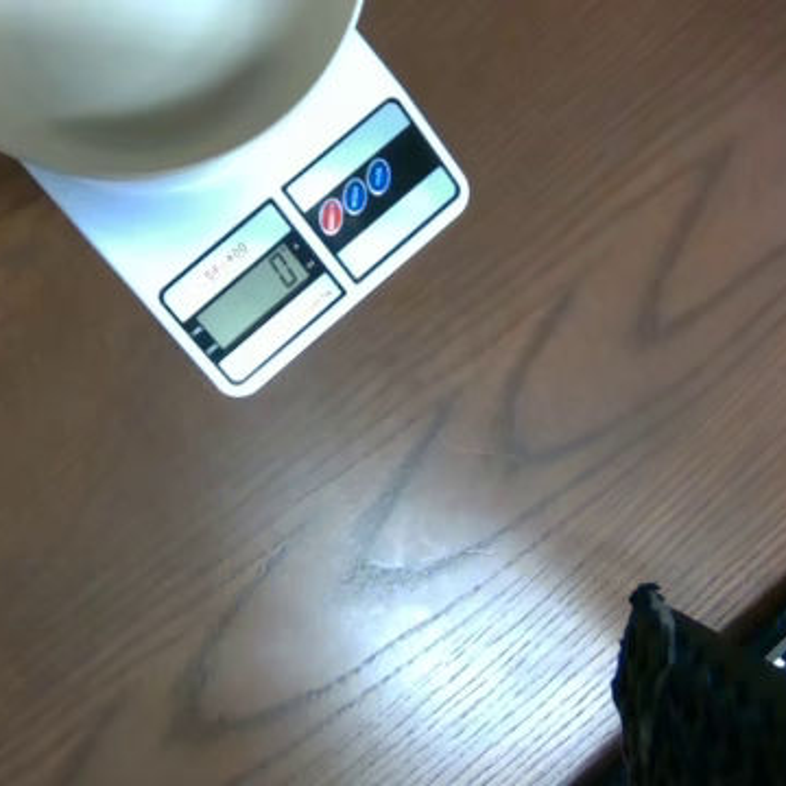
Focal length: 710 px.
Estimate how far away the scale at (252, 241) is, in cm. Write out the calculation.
True size ≈ 15.1 cm
Opposite edges: (132, 286), (386, 66)
Size in the image = sqrt((386 - 132)^2 + (286 - 66)^2) = 336 px
Depth = focal length * true size / size in the image = 710 * 15.1 / 336 = 31.9 cm
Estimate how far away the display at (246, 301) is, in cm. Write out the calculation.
True size ≈ 5.2 cm
Opposite edges: (210, 332), (298, 258)
Size in the image = sqrt((298 - 210)^2 + (332 - 258)^2) = 115 px
Depth = focal length * true size / size in the image = 710 * 5.2 / 115 = 32.1 cm
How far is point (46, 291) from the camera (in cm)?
32.6
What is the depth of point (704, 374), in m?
0.366
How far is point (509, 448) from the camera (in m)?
0.356
